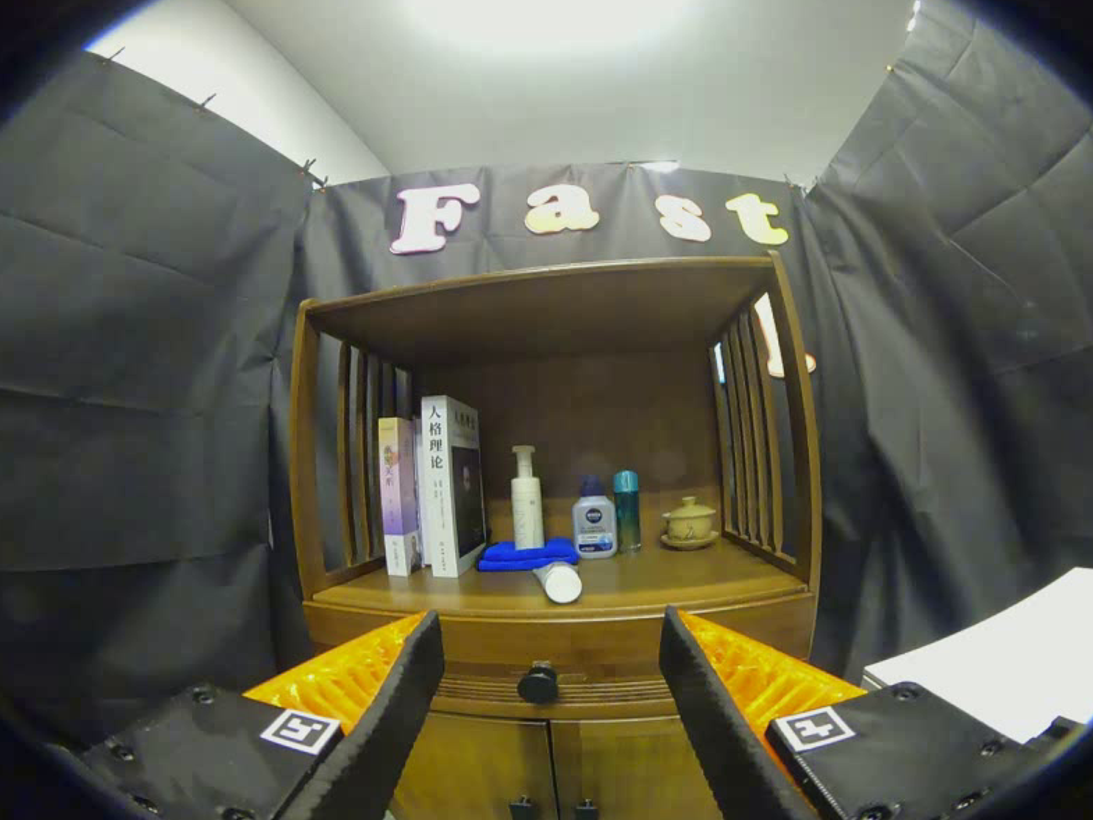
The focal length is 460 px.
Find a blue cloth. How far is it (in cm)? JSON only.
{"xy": [501, 556], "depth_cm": 59.5}
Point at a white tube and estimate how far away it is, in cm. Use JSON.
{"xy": [557, 577], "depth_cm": 42.3}
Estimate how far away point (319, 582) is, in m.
0.444
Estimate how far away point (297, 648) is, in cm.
83.0
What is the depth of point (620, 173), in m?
1.550
